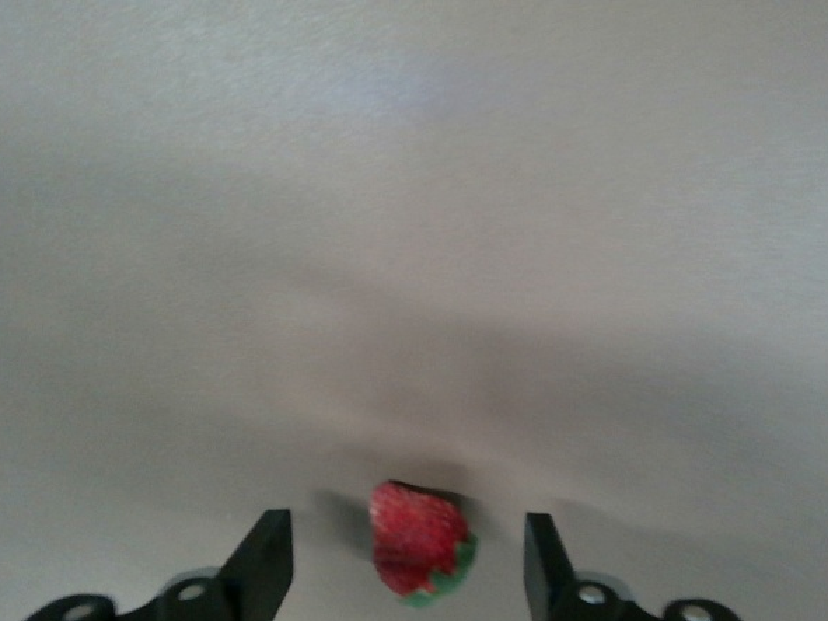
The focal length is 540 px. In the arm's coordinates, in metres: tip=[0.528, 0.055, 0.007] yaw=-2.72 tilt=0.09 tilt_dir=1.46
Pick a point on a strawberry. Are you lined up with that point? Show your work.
Strawberry: pixel (423, 543)
Where the gripper would land: (411, 536)
Gap right in the picture ≈ 0.004 m
Gap up in the picture ≈ 0.002 m
Picture right, in the arm's axes = (cos(yaw), sin(yaw)) = (cos(-2.72), sin(-2.72)) = (-0.912, -0.409)
Picture up, in the arm's axes = (-sin(yaw), cos(yaw)) = (0.409, -0.912)
Move = gap right × picture right + gap up × picture up = 0.004 × (-0.912, -0.409) + 0.002 × (0.409, -0.912) = (-0.003, -0.003) m
Goal = tip + move = (0.528, 0.055) + (-0.003, -0.003) = (0.525, 0.052) m
Length of the move = √((-0.003)² + (-0.003)²) = 0.004 m
Lined up (within 0.02 m)? 0.004 < 0.02, so yes
